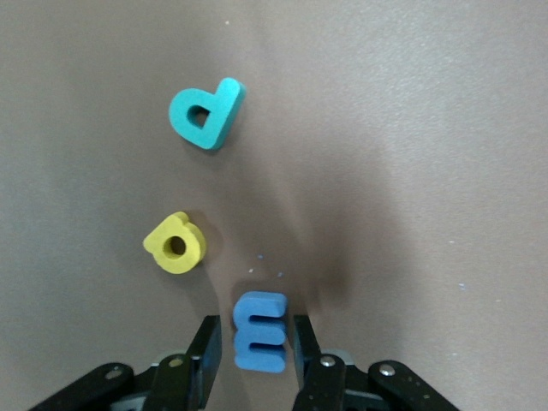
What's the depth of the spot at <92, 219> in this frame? 165 millimeters
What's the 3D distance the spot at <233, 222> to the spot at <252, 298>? 35 millimeters
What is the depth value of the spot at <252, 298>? 148 millimeters
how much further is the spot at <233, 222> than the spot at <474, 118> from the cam 25 millimeters
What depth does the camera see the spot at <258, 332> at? 145 millimeters
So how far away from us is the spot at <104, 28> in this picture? 148 millimeters
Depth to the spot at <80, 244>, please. 169 millimeters
